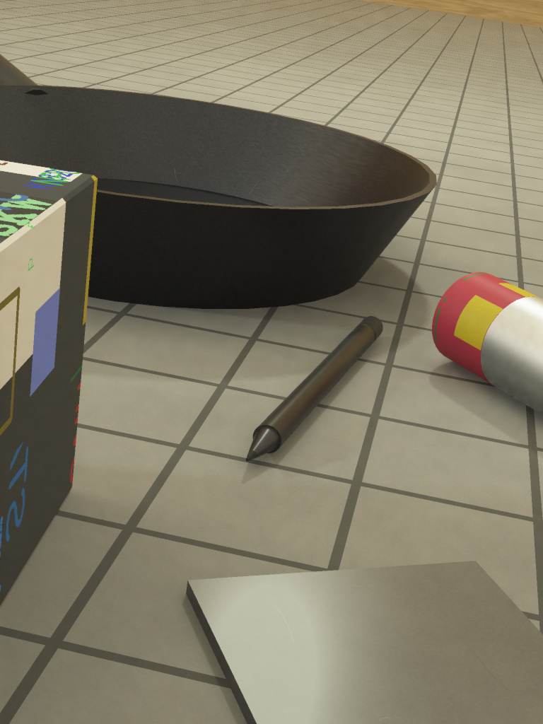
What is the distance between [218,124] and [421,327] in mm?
213

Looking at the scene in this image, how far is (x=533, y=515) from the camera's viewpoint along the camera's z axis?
0.978ft

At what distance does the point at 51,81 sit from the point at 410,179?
475 millimetres

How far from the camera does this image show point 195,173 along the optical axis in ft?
1.938

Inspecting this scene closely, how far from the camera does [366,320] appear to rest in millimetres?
407

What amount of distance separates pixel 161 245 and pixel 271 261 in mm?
42

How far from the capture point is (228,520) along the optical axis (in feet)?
0.896

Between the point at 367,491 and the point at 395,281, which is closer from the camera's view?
the point at 367,491

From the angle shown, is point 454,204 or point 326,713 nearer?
point 326,713

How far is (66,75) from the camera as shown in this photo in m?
0.942

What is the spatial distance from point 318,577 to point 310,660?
31mm

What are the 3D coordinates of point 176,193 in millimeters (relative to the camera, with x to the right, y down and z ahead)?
(-48, -85, 573)

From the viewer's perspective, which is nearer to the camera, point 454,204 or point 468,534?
point 468,534

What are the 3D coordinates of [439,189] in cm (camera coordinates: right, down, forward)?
(10.4, -10.7, 70.0)

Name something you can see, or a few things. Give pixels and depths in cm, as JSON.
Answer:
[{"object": "pen", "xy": [313, 389], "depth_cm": 33.9}]

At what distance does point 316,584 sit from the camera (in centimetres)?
24.5

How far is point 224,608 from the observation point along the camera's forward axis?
0.232 metres

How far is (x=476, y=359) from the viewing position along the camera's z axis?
0.375 metres
